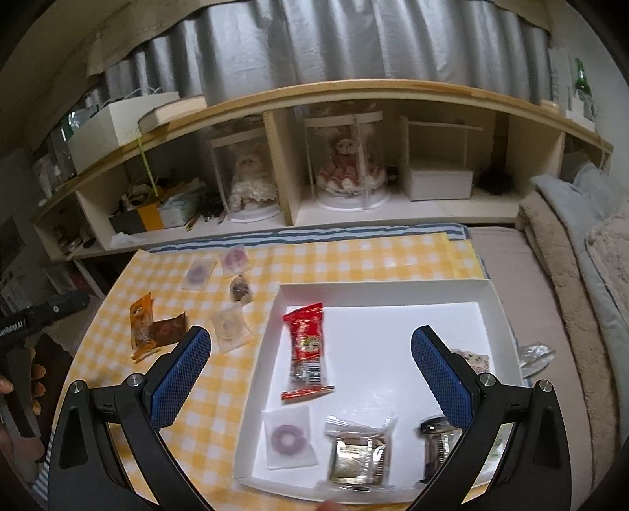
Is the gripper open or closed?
It is open.

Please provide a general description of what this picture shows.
A gripper is positioned above a table with a yellow checked cloth and a white tray of small wrapped items, with a wooden shelf holding dolls in clear cases behind it.

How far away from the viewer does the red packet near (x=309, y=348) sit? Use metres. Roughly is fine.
approximately 0.27 m

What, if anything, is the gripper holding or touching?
Nothing.

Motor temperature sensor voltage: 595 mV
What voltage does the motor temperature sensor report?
595 mV

